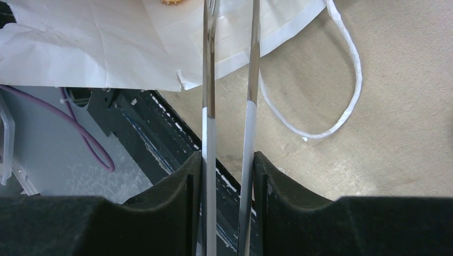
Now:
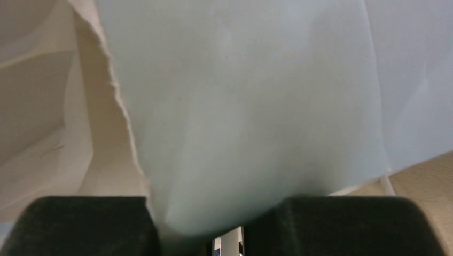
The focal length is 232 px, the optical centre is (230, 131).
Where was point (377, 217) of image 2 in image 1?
on the gripper
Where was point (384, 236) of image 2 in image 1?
on the gripper
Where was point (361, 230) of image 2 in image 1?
on the gripper
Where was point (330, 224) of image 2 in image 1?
on the gripper
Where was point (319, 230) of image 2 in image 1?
on the gripper
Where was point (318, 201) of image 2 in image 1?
on the gripper
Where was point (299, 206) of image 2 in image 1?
on the gripper
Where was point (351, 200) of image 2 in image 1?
on the gripper
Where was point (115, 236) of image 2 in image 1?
on the gripper
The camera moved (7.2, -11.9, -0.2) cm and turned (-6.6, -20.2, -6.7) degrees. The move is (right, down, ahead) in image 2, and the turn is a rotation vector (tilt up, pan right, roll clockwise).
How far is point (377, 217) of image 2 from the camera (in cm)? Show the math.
In image 1: it moves with the camera, so can't triangulate
Depth by eye: about 3.3 cm
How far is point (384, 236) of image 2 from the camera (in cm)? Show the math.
In image 1: it moves with the camera, so can't triangulate
Depth by eye: about 3.1 cm
